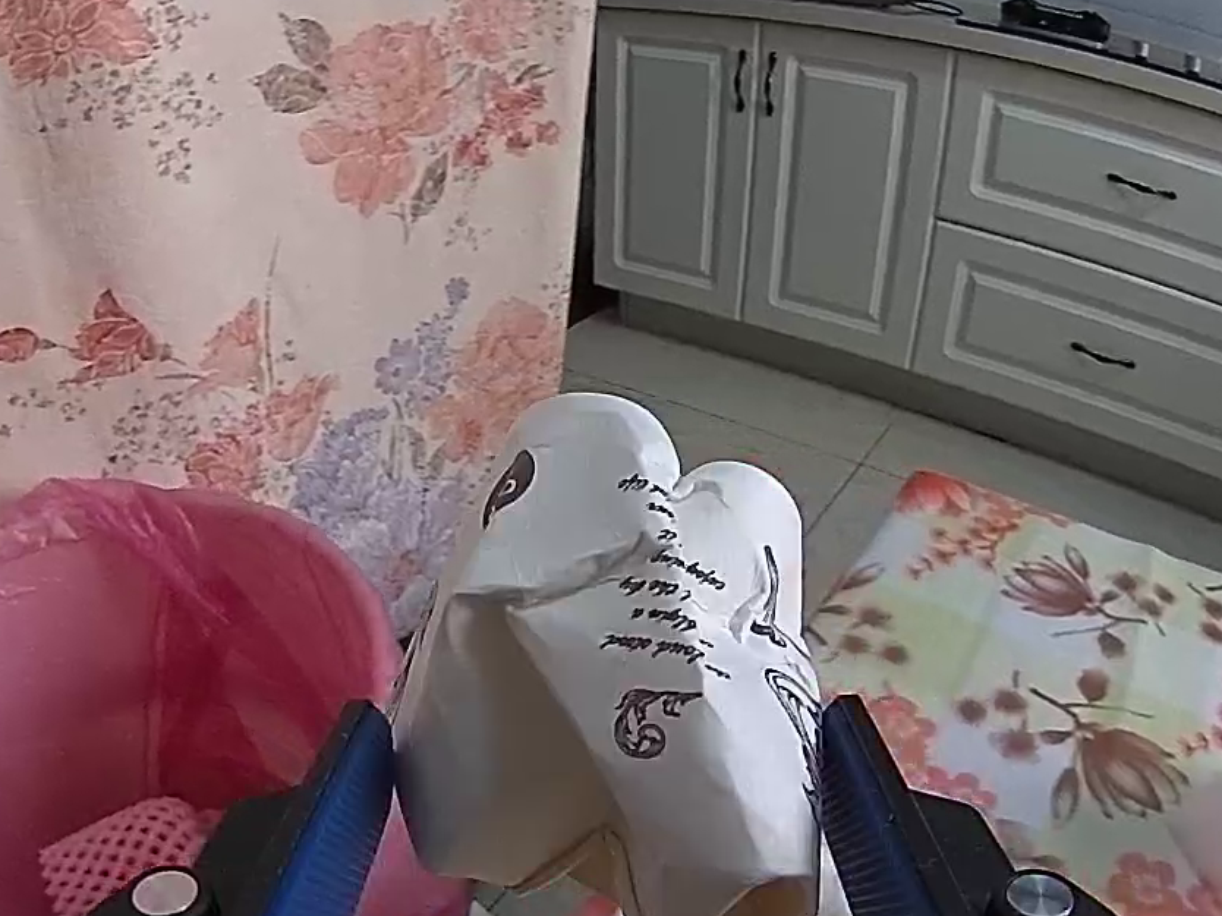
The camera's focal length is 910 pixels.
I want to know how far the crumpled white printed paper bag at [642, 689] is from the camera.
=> Roughly 9.8 cm
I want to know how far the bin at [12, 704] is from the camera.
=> Roughly 34.2 cm
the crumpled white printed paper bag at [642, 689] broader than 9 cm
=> No
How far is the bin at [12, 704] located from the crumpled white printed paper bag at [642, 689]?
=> Roughly 37.4 cm
